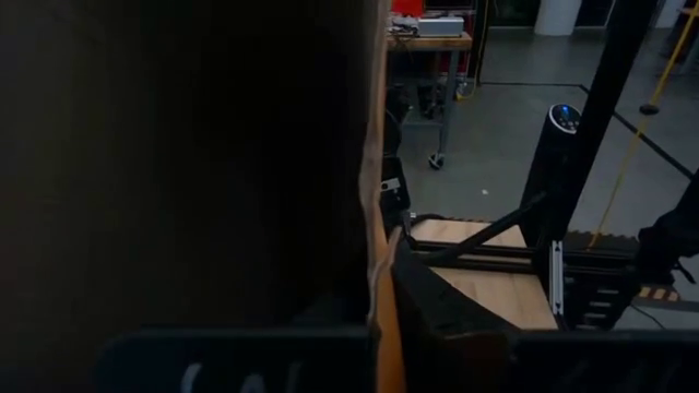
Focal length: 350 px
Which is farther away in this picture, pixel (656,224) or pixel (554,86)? pixel (554,86)
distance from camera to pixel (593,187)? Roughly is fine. 2.7 m
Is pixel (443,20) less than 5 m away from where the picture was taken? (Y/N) Y
